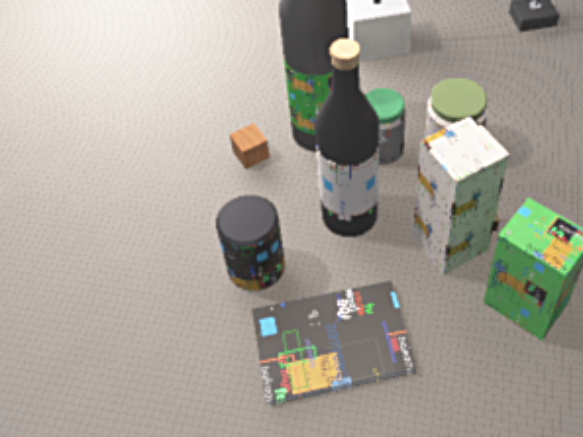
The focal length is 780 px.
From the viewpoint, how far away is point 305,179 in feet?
3.62

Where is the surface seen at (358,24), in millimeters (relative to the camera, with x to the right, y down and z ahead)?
(100, -295, 1167)

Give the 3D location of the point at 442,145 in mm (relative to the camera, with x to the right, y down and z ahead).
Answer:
(169, -81, 866)

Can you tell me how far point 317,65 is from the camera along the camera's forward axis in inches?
38.89

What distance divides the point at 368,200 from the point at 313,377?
0.739 feet

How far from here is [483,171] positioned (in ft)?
2.79

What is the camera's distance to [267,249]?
93.9 centimetres

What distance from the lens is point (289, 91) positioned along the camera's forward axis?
1.06m

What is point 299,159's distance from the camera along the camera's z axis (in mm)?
1124

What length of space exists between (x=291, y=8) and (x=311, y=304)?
362 mm

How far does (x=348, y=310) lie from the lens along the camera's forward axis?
0.96 metres

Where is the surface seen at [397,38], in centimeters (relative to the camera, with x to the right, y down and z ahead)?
(16.5, -28.3, 120.2)

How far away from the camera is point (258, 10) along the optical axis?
52.04 inches

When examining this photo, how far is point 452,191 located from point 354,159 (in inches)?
4.86

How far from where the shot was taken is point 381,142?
3.477ft

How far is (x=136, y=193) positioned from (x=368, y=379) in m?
0.42
